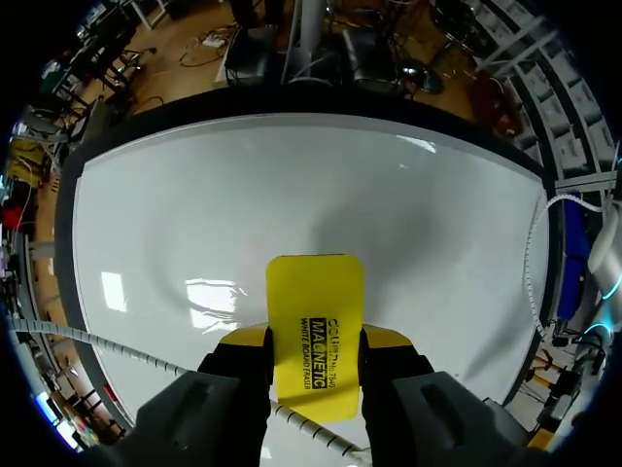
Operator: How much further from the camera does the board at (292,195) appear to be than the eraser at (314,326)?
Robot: The board at (292,195) sits deeper in the scene than the eraser at (314,326), by 8.4 cm.
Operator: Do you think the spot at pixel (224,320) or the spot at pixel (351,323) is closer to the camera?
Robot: Comparing the spot at pixel (224,320) with the spot at pixel (351,323), the nearer to the camera is the spot at pixel (351,323).
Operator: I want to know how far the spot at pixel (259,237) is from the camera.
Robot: The spot at pixel (259,237) appears at a camera distance of 17.1 cm.
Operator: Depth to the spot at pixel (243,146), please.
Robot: The distance from the camera to the spot at pixel (243,146) comes out to 16.8 cm.
